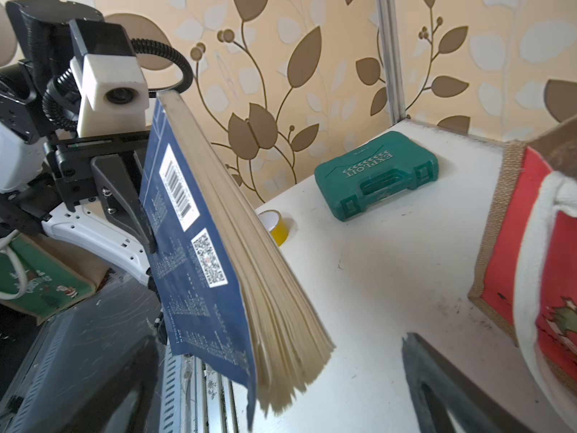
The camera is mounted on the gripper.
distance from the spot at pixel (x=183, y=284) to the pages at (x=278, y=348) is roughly 3.9 in
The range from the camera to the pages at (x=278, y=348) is 4.7 in.
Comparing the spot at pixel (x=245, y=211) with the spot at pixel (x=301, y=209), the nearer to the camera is the spot at pixel (x=245, y=211).
